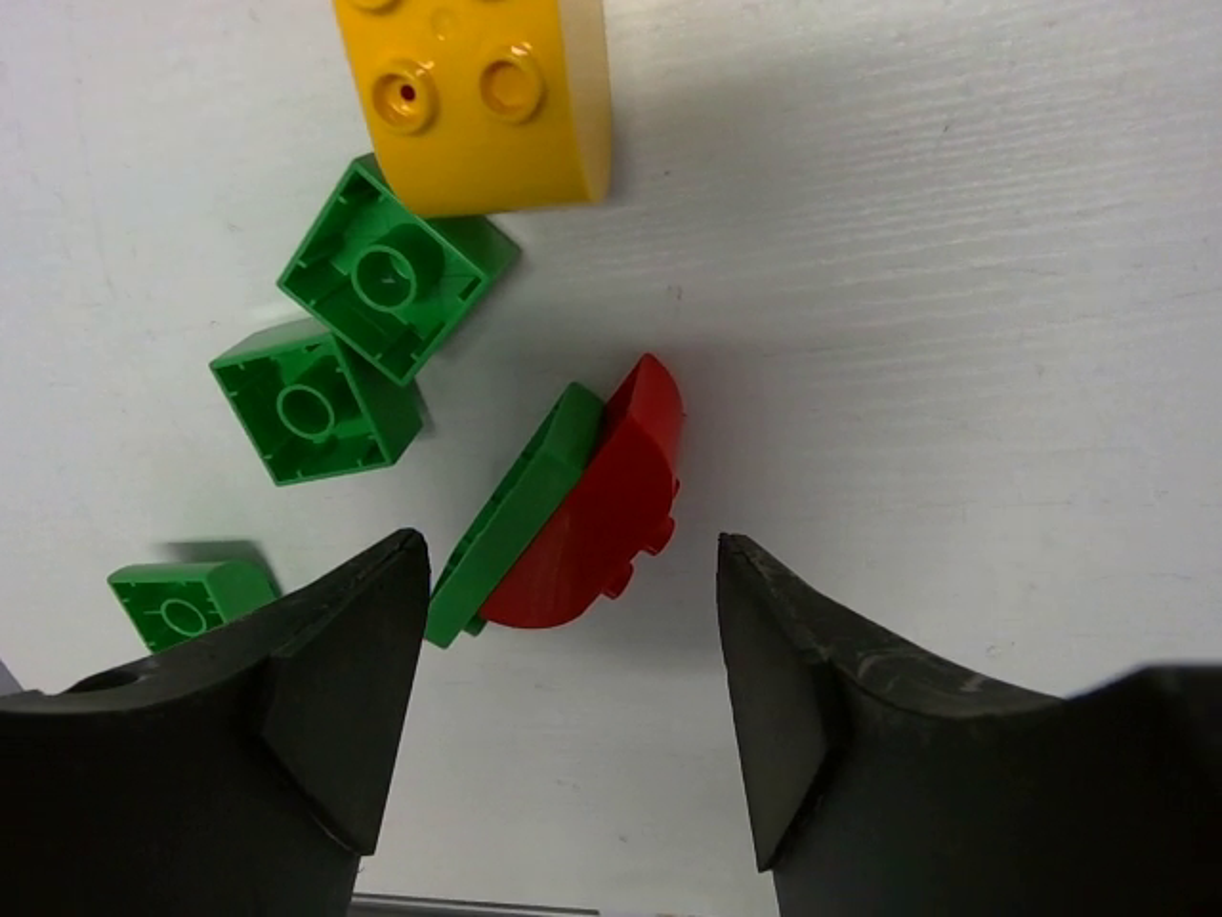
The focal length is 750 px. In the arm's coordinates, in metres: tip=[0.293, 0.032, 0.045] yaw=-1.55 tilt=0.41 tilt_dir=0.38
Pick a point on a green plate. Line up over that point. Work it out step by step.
Green plate: at (512, 512)
Going straight down, the gripper lands at: (576, 530)
Offset right in the image ≈ -0.013 m
Offset up in the image ≈ 0.003 m
Image right, in the arm's axes = (cos(yaw), sin(yaw)) = (cos(-1.55), sin(-1.55)) = (0.021, -1.000)
Image up, in the arm's axes = (-sin(yaw), cos(yaw)) = (1.000, 0.021)
Move = offset right * image right + offset up * image up = -0.013 * (0.021, -1.000) + 0.003 * (1.000, 0.021) = (0.003, 0.013) m
Goal = tip + move = (0.293, 0.032) + (0.003, 0.013) = (0.296, 0.045) m
Length of the move = sqrt(0.003^2 + 0.013^2) = 0.013 m
Already lined up (within 0.02 m)? 0.013 < 0.02, so yes
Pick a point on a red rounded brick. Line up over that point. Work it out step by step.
Red rounded brick: at (608, 501)
Going straight down, the gripper lands at: (576, 530)
Offset right in the image ≈ 0.007 m
Offset up in the image ≈ 0.008 m
Image right, in the arm's axes = (cos(yaw), sin(yaw)) = (cos(-1.55), sin(-1.55)) = (0.021, -1.000)
Image up, in the arm's axes = (-sin(yaw), cos(yaw)) = (1.000, 0.021)
Move = offset right * image right + offset up * image up = 0.007 * (0.021, -1.000) + 0.008 * (1.000, 0.021) = (0.008, -0.007) m
Goal = tip + move = (0.293, 0.032) + (0.008, -0.007) = (0.301, 0.025) m
Length of the move = sqrt(0.008^2 + (-0.007)^2) = 0.011 m
Already lined up (within 0.02 m)? 0.011 < 0.02, so yes
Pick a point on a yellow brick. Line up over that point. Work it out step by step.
Yellow brick: at (487, 96)
Going straight down, the gripper lands at: (576, 530)
Offset right in the image ≈ -0.009 m
Offset up in the image ≈ 0.082 m
Image right, in the arm's axes = (cos(yaw), sin(yaw)) = (cos(-1.55), sin(-1.55)) = (0.021, -1.000)
Image up, in the arm's axes = (-sin(yaw), cos(yaw)) = (1.000, 0.021)
Move = offset right * image right + offset up * image up = -0.009 * (0.021, -1.000) + 0.082 * (1.000, 0.021) = (0.082, 0.011) m
Goal = tip + move = (0.293, 0.032) + (0.082, 0.011) = (0.375, 0.043) m
Length of the move = sqrt(0.082^2 + 0.011^2) = 0.083 m
Already lined up (within 0.02 m)? 0.083 >= 0.02, so no
